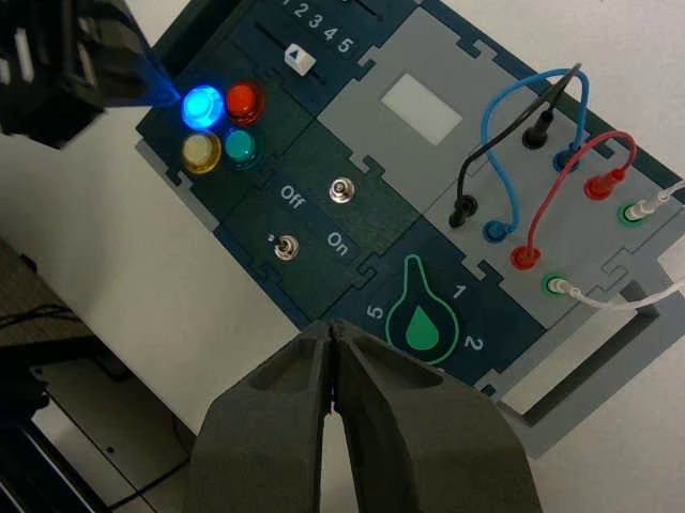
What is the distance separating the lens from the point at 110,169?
1.467ft

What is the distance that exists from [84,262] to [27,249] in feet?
0.265

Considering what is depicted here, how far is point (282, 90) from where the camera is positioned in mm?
318

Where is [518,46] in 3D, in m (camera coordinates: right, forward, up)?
(0.138, 0.372, 0.166)

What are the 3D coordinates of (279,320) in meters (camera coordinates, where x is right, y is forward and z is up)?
(-0.055, 0.394, -0.056)

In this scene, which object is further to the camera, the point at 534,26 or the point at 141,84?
the point at 534,26

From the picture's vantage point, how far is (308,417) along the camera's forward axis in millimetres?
78

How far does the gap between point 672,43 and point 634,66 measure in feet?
0.091

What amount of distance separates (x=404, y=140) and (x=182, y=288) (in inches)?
9.79

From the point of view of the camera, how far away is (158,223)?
43.0cm

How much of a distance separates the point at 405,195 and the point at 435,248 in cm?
3.9

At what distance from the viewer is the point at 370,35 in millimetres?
308

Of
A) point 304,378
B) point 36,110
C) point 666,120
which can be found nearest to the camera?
point 304,378

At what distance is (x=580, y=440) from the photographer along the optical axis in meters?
0.341

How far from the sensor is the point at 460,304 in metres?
0.283

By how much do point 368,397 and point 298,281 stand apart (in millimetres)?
215

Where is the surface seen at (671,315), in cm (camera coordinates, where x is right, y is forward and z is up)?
(17.6, 26.0, -3.2)

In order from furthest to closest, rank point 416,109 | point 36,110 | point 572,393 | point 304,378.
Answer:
point 416,109 → point 572,393 → point 36,110 → point 304,378

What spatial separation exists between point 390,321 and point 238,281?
0.597 feet

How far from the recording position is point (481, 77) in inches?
11.48

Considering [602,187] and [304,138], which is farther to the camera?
[304,138]

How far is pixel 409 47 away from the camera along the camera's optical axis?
30.2 cm

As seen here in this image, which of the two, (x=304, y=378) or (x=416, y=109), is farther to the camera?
(x=416, y=109)
